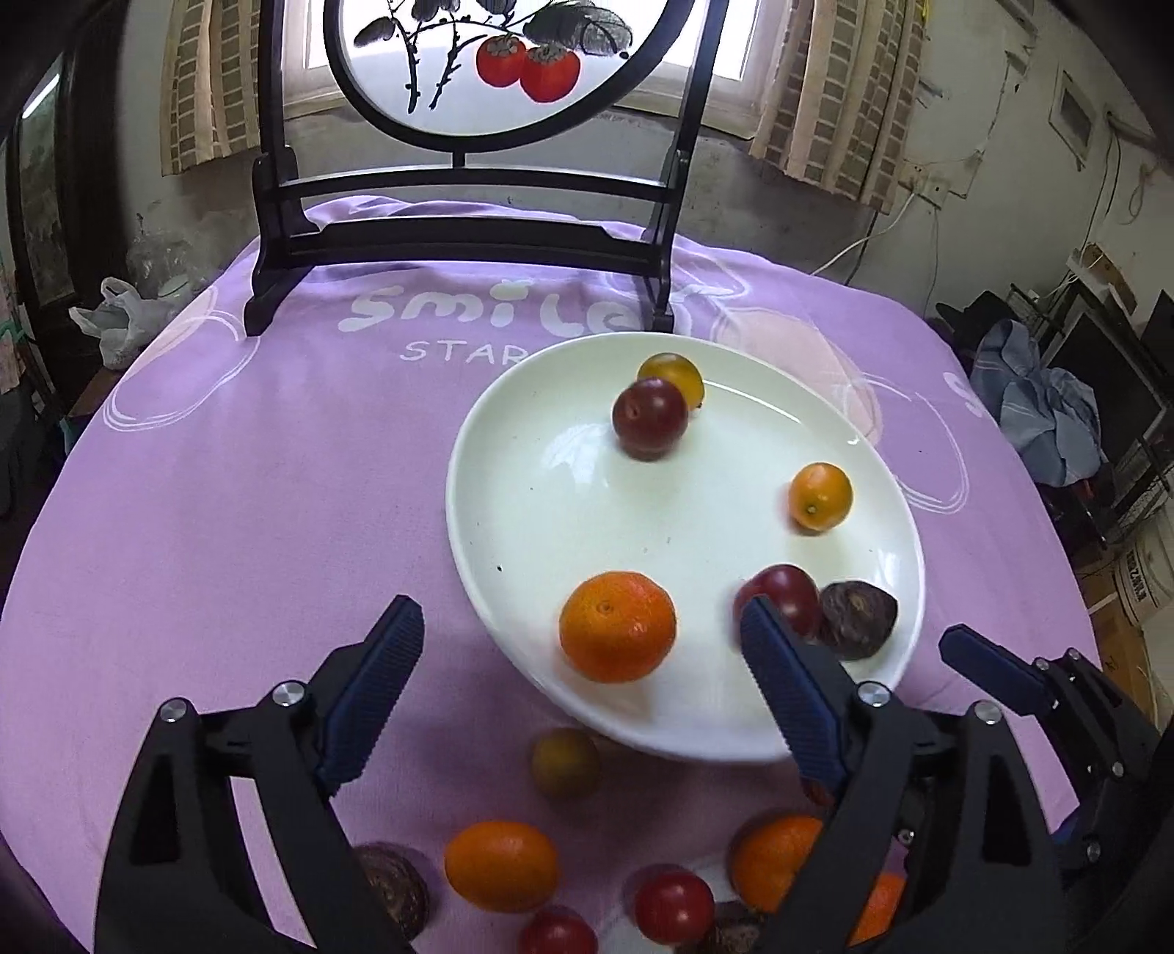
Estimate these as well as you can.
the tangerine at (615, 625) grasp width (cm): 4.3
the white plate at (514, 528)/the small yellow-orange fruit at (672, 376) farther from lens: small yellow-orange fruit
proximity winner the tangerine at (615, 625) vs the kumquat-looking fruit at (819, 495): tangerine
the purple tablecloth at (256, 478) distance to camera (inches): 8.1
